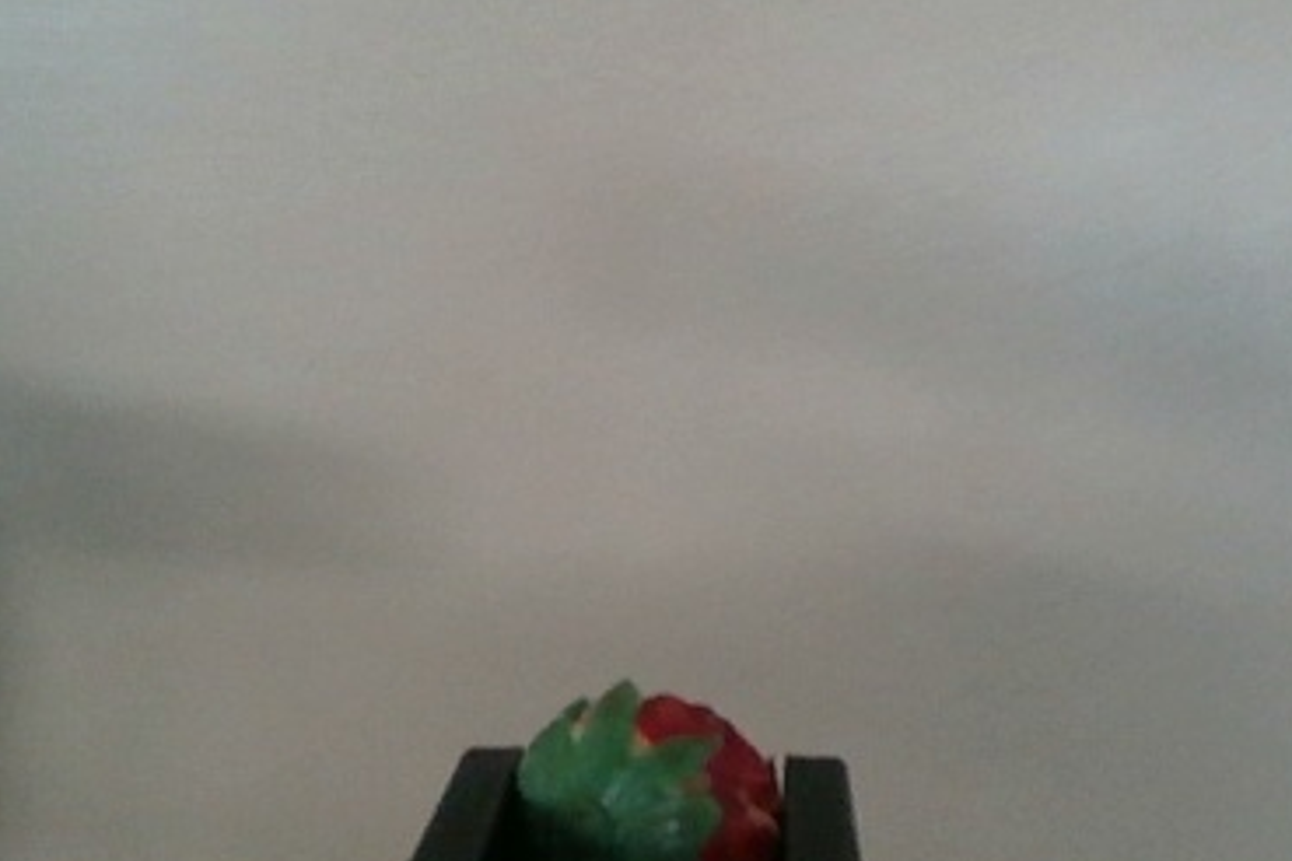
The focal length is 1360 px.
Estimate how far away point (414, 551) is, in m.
0.276
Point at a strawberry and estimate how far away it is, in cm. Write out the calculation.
Pixel: (649, 806)
Edge pixels: (523, 847), (779, 847)
Size in the image = 779 − 523 = 256 px
True size ≈ 2.7 cm
Distance = focal length × true size / size in the image = 1360 × 2.7 / 256 = 14.3 cm
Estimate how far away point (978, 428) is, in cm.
28.6
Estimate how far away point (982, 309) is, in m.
0.281
